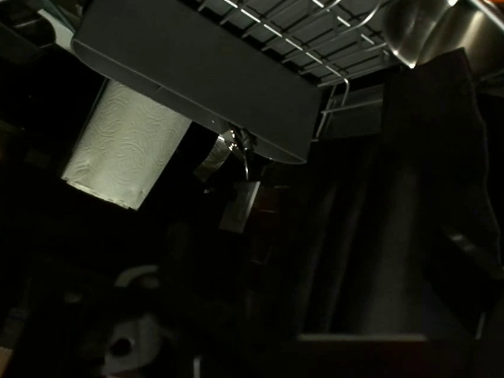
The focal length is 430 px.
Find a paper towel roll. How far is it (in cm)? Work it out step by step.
Location: (134, 132)
Opposite edges: (85, 129), (162, 168)
Apparent span = sqrt((162 - 85)^2 + (168 - 129)^2) = 86 px
Actual span: about 12.9 cm
Depth = focal length * actual span / apparent span = 430 * 12.9 / 86 = 64.5 cm
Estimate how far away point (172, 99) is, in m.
0.514
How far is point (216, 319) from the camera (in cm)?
9.3
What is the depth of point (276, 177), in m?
0.842
